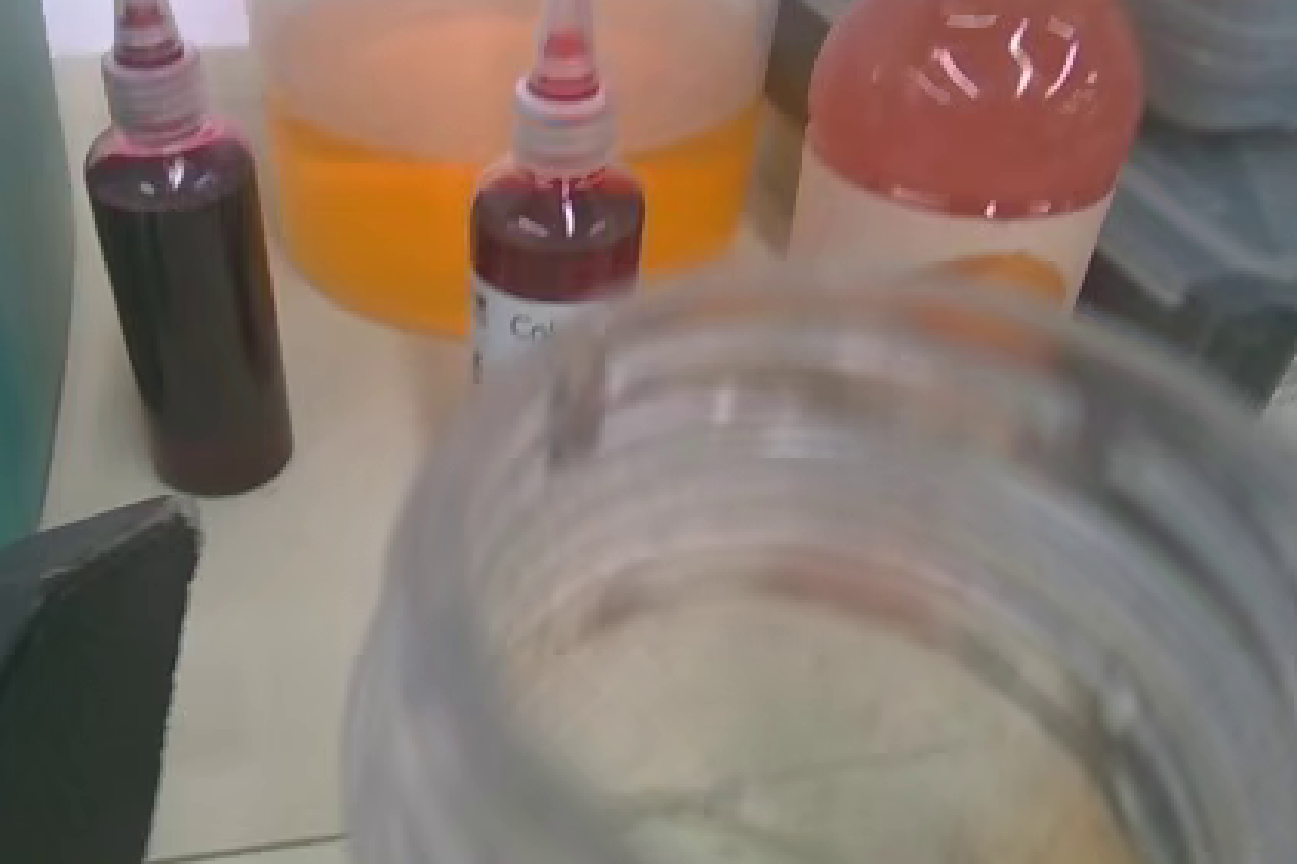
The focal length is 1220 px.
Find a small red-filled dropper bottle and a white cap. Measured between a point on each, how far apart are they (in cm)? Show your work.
Small red-filled dropper bottle: pixel (176, 195), depth ≈ 26.6 cm
White cap: pixel (155, 87), depth ≈ 25.7 cm
Difference across the image ≈ 2.1 cm
Depth difference = 26.6 - 25.7 = 0.9 cm
Straight-line distance = √(difference across the image² + depth difference²) = √(2.1² + 0.9²) = 2.3 cm
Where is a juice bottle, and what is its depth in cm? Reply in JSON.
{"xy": [975, 103], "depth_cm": 22.0}
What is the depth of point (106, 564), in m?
0.076
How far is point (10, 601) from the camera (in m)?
0.069
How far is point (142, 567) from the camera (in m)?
0.082
